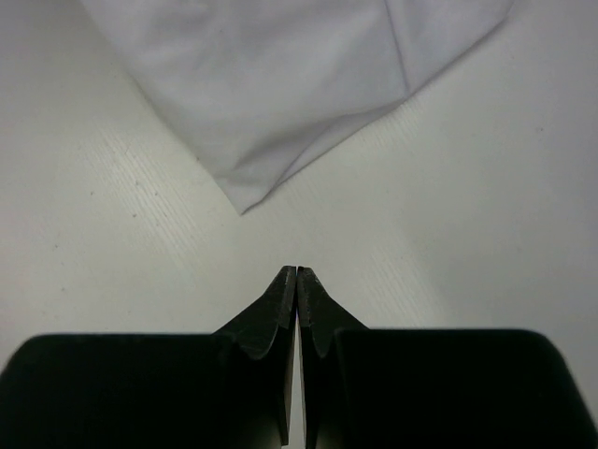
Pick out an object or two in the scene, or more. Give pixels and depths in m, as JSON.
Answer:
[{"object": "white t-shirt", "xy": [280, 74], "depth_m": 0.268}]

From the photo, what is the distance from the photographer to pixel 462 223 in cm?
26.4

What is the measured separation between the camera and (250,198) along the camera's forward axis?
0.277 m

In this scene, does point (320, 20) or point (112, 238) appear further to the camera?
point (112, 238)

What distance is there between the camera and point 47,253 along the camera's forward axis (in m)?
0.297

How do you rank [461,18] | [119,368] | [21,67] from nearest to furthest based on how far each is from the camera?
1. [119,368]
2. [461,18]
3. [21,67]

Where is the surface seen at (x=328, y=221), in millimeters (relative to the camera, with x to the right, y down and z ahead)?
(24, -1, 273)

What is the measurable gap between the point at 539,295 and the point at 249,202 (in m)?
0.222

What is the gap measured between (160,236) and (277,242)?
93mm

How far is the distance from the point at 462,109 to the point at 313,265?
0.153 metres

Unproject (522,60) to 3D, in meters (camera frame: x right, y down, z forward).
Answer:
(0.157, -0.112, 0.251)

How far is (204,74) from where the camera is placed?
27.3 cm

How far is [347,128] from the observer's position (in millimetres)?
266

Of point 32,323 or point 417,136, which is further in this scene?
point 32,323

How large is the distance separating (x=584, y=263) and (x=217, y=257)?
0.266 metres

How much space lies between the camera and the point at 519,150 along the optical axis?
0.256m

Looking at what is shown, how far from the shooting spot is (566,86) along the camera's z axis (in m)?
0.250

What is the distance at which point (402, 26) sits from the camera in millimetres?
257
